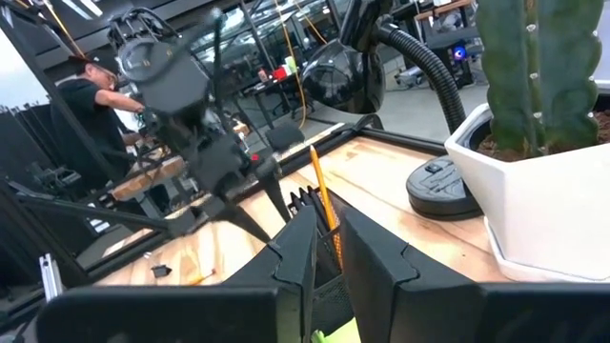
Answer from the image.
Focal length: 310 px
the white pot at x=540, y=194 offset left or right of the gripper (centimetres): 15.2 right
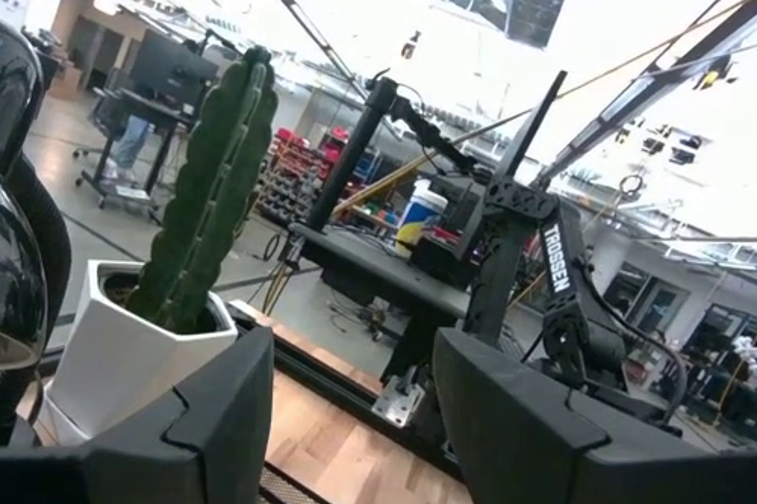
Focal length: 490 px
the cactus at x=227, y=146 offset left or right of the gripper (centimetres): 7.6 left
